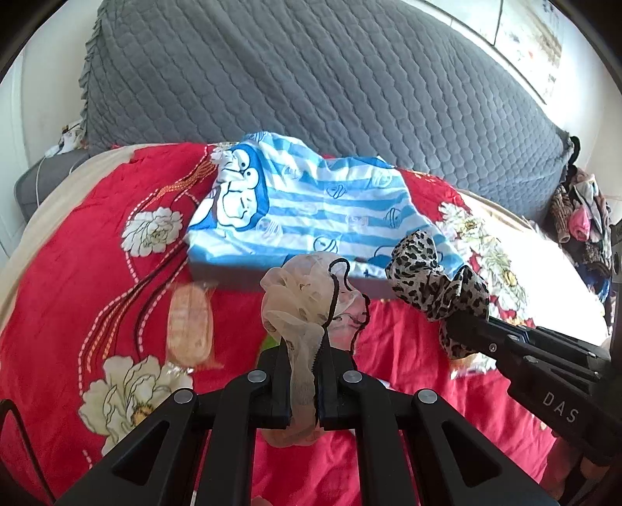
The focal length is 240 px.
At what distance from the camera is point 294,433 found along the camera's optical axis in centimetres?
8.0

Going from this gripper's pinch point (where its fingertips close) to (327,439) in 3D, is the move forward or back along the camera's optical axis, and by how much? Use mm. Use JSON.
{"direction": "forward", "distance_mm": 24}

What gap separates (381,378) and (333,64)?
660 mm

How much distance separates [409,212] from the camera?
11.95 inches

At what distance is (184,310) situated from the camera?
0.186m

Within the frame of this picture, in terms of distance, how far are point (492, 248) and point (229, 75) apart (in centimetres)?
68.9

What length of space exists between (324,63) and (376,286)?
56.1 cm

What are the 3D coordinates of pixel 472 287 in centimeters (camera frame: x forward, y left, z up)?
(14.1, -11.6, -1.5)

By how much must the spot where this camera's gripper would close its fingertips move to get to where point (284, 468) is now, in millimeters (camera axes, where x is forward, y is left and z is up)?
(4, 17, -118)

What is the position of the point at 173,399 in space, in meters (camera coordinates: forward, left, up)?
(0.061, 0.043, -0.043)

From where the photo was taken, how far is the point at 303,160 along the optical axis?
338 millimetres

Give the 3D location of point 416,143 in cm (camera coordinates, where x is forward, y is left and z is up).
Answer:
(67.7, -36.9, 41.6)

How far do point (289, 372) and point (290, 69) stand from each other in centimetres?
61.8

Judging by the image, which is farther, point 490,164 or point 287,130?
point 490,164

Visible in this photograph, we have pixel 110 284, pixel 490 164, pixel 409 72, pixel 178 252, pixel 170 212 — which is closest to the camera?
pixel 110 284

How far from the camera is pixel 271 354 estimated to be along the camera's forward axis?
92 mm

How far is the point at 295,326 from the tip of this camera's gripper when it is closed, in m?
0.032

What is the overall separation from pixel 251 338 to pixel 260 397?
0.143m

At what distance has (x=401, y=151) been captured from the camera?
0.687 meters

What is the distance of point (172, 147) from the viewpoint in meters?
0.386

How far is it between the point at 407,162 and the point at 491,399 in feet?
2.467

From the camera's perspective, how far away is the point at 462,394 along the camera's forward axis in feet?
0.622

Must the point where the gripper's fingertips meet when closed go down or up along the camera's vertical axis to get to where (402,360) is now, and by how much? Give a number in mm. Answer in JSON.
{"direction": "down", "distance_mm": 60}

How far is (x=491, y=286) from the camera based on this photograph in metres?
0.315

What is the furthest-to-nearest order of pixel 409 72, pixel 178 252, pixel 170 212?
pixel 409 72
pixel 170 212
pixel 178 252

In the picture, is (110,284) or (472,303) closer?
(472,303)
